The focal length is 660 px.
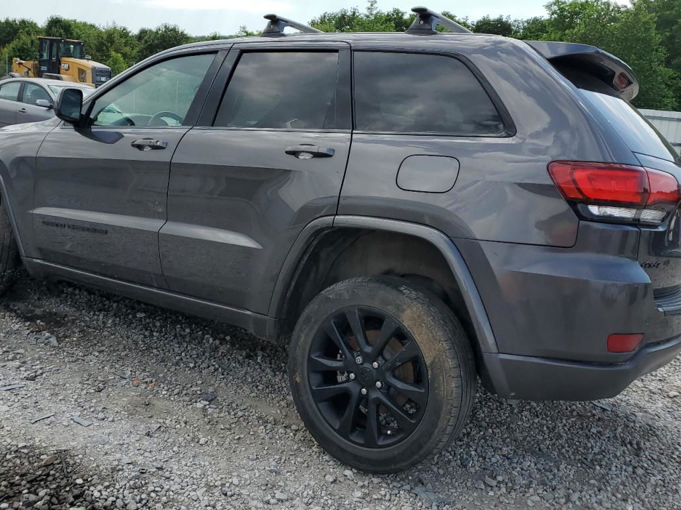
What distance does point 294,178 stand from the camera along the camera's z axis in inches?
113

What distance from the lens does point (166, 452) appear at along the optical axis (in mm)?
2839

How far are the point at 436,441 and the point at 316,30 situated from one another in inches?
86.8

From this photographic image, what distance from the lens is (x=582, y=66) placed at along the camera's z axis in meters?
2.79

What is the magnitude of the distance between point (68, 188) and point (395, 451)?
7.88ft

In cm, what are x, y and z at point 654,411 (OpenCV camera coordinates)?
(171, 85, 370)

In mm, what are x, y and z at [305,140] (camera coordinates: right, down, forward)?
(-155, -507, 2913)

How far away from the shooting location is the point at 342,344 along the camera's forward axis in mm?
2766

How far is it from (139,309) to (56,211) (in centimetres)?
98

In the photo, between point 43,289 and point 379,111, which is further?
point 43,289

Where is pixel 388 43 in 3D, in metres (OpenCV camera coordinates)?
(0.21, -0.94, 2.92)

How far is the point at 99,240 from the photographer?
3.63 metres

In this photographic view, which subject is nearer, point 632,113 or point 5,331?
point 632,113

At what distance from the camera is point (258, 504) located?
8.38 ft

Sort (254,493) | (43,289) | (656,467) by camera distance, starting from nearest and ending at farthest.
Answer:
1. (254,493)
2. (656,467)
3. (43,289)

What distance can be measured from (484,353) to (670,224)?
85 centimetres

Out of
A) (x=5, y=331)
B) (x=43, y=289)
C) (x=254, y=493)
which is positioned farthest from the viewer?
(x=43, y=289)

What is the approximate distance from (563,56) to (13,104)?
13.1 m

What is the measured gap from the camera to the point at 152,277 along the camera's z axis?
11.3 feet

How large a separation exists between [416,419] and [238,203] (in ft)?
4.08

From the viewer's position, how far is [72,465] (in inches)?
105

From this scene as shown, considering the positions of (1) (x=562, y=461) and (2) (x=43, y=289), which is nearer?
(1) (x=562, y=461)

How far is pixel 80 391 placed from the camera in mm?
3325
